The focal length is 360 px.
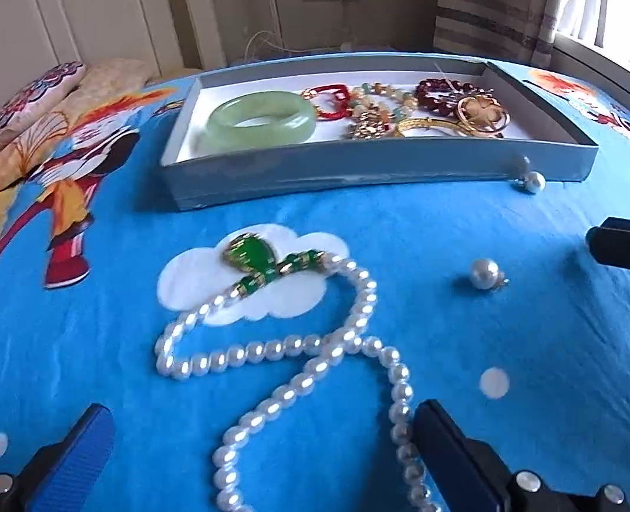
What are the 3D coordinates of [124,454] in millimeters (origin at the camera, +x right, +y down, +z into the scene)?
(-69, 72, 105)

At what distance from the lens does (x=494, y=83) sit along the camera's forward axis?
30.5cm

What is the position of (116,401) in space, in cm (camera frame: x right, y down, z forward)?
(-7.8, 5.7, 12.0)

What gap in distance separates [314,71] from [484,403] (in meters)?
0.301

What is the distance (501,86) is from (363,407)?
0.331 meters

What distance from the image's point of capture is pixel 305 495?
0.097m

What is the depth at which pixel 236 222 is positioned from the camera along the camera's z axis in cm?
18.9

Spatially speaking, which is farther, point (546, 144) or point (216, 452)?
point (546, 144)

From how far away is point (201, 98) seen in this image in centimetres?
29.3

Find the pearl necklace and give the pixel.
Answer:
[324,355]

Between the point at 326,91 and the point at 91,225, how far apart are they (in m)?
0.224

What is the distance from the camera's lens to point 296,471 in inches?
4.06

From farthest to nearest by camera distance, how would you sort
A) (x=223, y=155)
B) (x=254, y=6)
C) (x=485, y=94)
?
(x=254, y=6)
(x=485, y=94)
(x=223, y=155)

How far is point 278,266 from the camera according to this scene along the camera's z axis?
0.164 metres

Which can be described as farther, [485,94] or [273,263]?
[485,94]

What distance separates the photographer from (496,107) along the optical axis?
0.235 metres

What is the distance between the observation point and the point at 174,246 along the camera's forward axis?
0.180 metres

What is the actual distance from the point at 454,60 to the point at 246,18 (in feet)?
2.861
